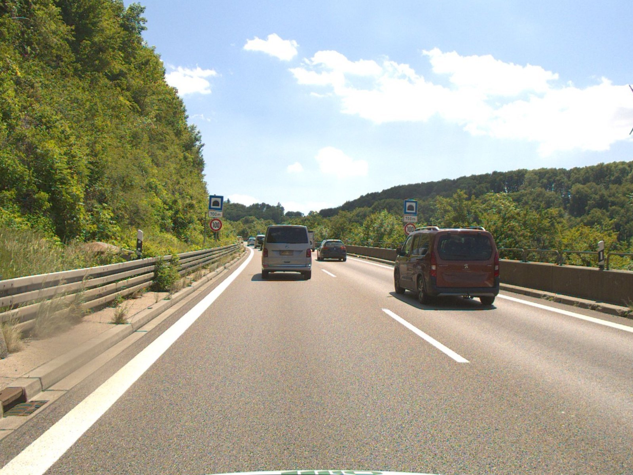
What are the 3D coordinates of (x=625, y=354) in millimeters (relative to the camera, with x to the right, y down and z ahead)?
(4198, 1519, 8822)

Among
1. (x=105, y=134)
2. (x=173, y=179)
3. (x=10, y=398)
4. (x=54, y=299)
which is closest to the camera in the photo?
(x=10, y=398)

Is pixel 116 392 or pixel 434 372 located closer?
pixel 116 392

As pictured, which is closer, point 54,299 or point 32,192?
point 54,299

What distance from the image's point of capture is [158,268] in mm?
16092

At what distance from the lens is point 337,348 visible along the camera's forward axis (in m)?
8.84

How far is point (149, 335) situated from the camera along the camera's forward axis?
979 centimetres

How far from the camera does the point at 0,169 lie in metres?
15.0

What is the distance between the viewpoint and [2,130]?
15884 millimetres

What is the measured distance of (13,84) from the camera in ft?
62.4

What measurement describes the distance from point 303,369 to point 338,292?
1039 centimetres

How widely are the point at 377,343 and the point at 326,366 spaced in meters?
1.93

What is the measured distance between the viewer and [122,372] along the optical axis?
7.06m

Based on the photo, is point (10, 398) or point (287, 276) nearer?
point (10, 398)

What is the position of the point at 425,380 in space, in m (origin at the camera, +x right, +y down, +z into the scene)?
(1.18, 1.48, 7.01)

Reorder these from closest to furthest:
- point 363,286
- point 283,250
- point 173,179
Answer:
point 363,286
point 283,250
point 173,179

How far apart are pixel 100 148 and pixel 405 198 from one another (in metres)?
20.9

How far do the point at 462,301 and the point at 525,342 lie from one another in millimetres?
6275

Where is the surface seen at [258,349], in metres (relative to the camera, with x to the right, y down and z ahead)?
(-0.79, 1.45, 8.67)

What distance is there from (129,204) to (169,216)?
11432 millimetres

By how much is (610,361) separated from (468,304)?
23.0ft

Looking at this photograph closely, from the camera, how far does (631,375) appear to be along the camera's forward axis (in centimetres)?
749

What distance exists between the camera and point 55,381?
6525 millimetres
